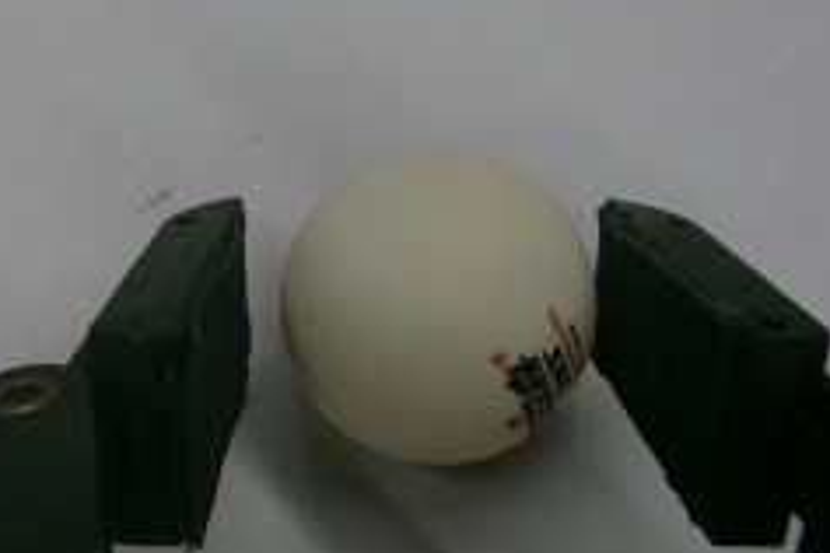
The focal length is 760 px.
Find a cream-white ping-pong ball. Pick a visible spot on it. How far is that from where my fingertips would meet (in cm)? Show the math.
Where the fingertips would meet: at (419, 257), depth ≈ 11.2 cm
Cream-white ping-pong ball: at (432, 302), depth ≈ 7.5 cm
Ahead = object depth − fingertip depth = 7.5 − 11.2 = -3.7 cm
Right of the fingertips ≈ -0.2 cm
Down from the fingertips ≈ 0.2 cm
Straight-line distance = √(ahead² + right² + down²) = √((-3.7)² + (-0.2)² + 0.2²) = 3.7 cm
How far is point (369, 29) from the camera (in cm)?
13.8
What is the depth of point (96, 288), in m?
0.114
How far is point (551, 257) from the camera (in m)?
0.080
